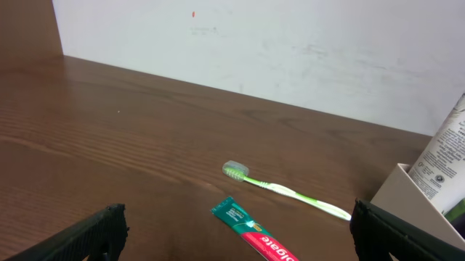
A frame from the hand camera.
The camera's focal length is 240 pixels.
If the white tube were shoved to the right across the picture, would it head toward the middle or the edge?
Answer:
the edge
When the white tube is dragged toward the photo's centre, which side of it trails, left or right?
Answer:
right
